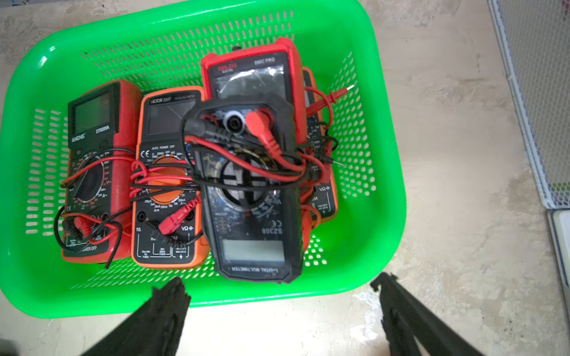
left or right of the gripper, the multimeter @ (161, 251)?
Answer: The multimeter @ (161, 251) is positioned to the gripper's left.
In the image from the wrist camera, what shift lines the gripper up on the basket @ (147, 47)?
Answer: Relative to where the gripper currently aims, the basket @ (147, 47) lies 6.0 in left and 4.3 in up.
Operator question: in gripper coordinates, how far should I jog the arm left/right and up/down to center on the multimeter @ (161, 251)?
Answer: The alignment correction needed for the multimeter @ (161, 251) in the gripper's frame is 4.5 in left and 2.2 in down.
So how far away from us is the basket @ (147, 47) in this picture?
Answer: The image puts the basket @ (147, 47) at a depth of 8.9 in.
